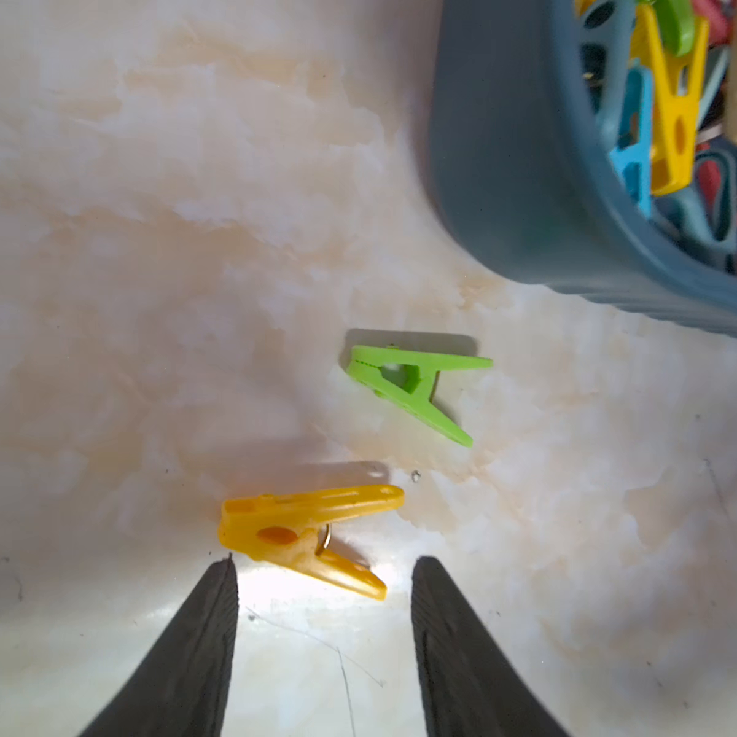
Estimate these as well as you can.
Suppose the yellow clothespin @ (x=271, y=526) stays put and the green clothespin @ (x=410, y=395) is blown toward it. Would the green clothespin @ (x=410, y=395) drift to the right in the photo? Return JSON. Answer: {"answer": "no"}
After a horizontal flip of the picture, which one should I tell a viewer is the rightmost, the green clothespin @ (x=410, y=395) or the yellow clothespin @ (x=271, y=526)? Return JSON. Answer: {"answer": "the yellow clothespin"}
